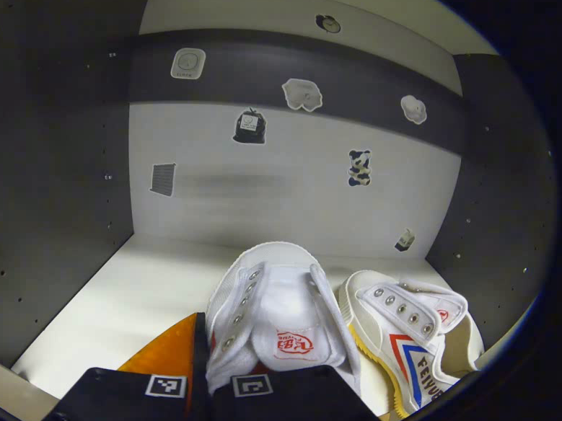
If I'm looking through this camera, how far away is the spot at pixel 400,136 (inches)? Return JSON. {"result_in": 10.6}
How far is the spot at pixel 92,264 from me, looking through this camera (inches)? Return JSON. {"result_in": 7.0}
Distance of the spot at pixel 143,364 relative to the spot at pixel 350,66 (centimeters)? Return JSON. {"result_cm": 34.7}
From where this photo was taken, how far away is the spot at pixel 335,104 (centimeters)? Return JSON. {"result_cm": 24.4}
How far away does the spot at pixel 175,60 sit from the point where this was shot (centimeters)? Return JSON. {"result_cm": 19.3}
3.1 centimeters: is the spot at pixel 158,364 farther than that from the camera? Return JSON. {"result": true}
